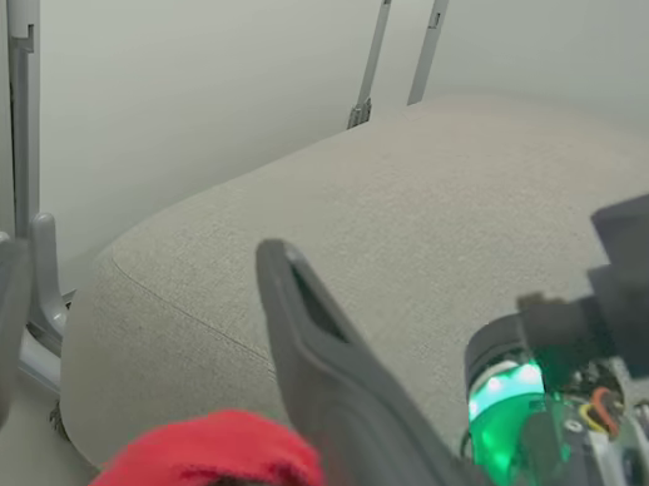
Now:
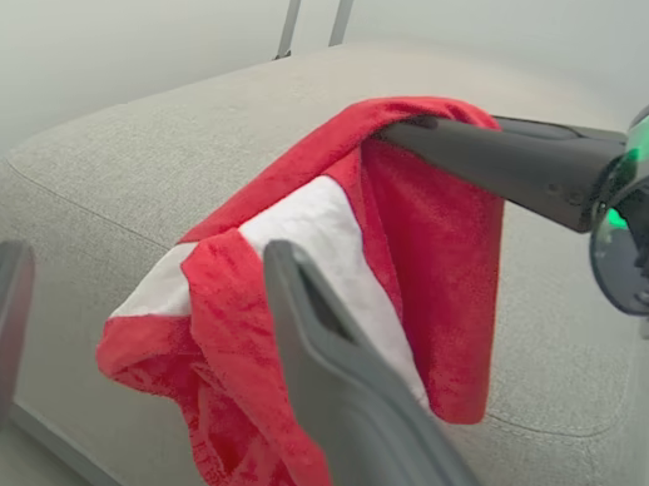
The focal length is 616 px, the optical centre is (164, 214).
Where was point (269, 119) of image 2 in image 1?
[363, 210]
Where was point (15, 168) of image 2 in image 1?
[120, 268]
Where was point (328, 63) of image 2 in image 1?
[410, 134]
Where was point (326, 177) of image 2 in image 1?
moved
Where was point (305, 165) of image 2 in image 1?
moved
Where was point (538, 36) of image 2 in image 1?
[635, 85]
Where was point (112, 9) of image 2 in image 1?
[197, 81]
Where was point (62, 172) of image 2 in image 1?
[165, 274]
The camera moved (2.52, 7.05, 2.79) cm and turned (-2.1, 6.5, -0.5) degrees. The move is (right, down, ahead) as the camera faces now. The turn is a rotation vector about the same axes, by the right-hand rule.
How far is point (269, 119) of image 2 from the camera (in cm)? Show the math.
Match in image 1: (363, 210)
Lens distortion: small
With the camera's turn undone = (363, 210) rotated by (2.1, -6.5, 0.5) degrees = (288, 189)
Shift in y = 189 - 119 = 70 px
Pixels from centre = 189 - 214 = -25 px
Depth = (focal length * move down - pixels from centre * move ahead) / shift = (616 * 7.05 - (-25) * 2.79) / 70 = (4342.8 - (-69.75)) / 70 = 4412.55 / 70 = 63.0 cm
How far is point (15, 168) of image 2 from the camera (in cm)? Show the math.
Match in image 1: (120, 268)
Lens distortion: small
With the camera's turn undone = (120, 268) rotated by (2.1, -6.5, 0.5) degrees = (49, 245)
Shift in y = 245 - 168 = 77 px
Pixels from centre = 245 - 214 = 31 px
Depth = (focal length * move down - pixels from centre * move ahead) / shift = (616 * 7.05 - 31 * 2.79) / 77 = (4342.8 - 86.49) / 77 = 4256.31 / 77 = 55.3 cm
